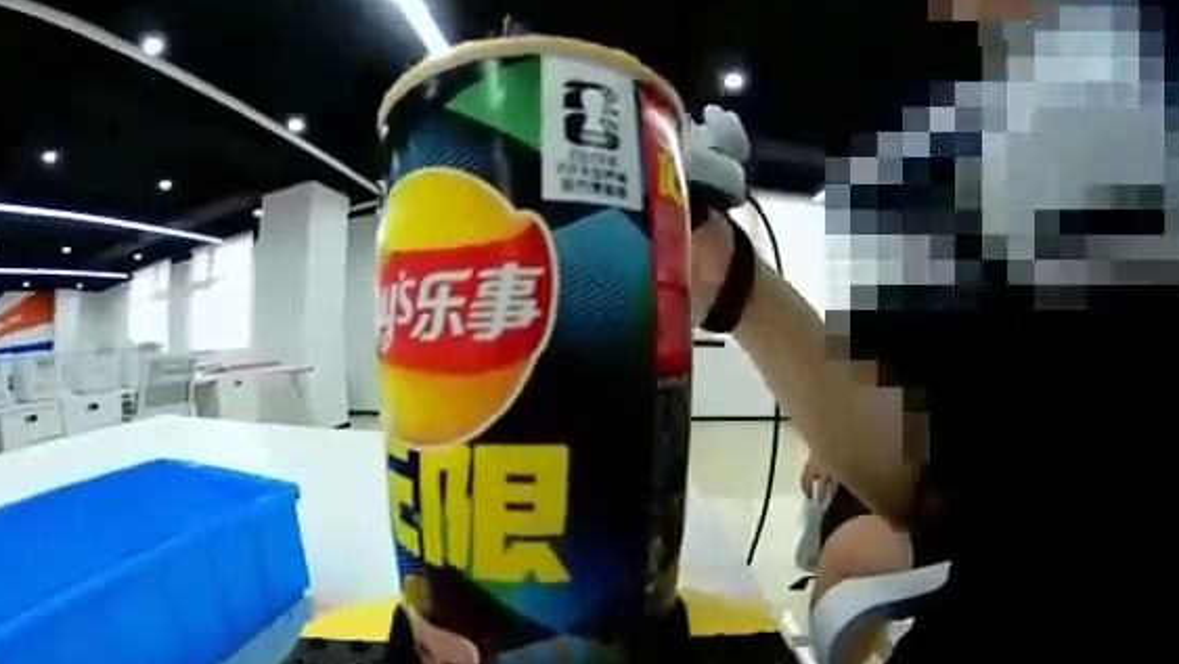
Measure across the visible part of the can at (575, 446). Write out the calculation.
True size ≈ 5.3 cm
Endpoints: (386, 446), (687, 446)
Size in the image = 687 − 386 = 301 px
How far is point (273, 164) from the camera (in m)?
3.43
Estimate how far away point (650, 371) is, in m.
0.07
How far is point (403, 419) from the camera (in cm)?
7.2
